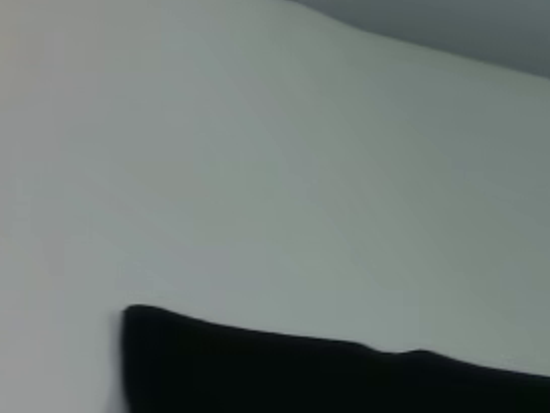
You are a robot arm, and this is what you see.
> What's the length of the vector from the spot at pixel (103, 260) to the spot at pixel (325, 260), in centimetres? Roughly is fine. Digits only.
10
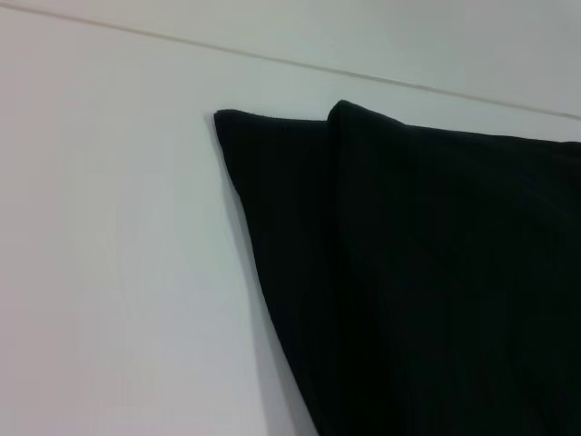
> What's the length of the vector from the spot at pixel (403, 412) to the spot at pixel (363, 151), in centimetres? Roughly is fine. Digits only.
13
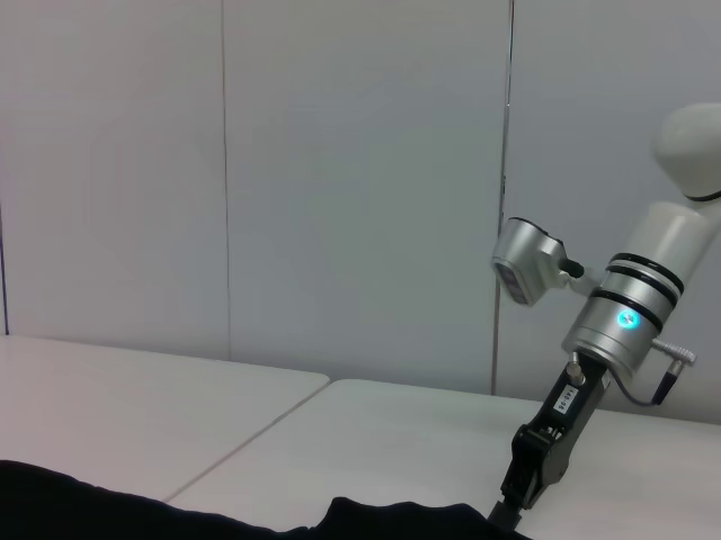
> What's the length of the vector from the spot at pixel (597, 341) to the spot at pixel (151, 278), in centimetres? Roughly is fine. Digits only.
68
